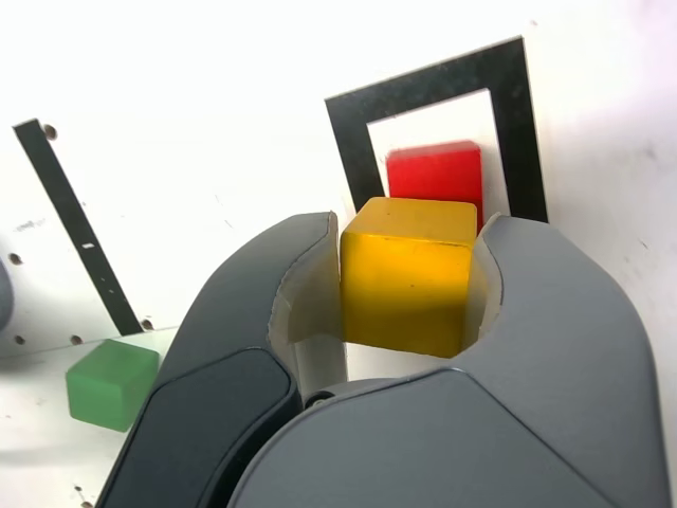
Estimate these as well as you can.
depth margin pixel x=92, y=207 over pixel x=409, y=239 (centimetres):
14.3
the yellow cube at x=407, y=277 depth (centimetres):
12.1
depth of pixel x=570, y=346 (centimetres):
6.5
range to pixel x=447, y=309 (centimetres):
11.9
pixel x=409, y=116 depth (centimetres):
21.0
sensor-to-pixel x=40, y=259 distance (centimetres):
28.3
pixel x=646, y=236 distance to camera (centimetres):
21.0
point-to-point distance the yellow cube at x=407, y=277–pixel x=570, y=346 (centimetres):
5.8
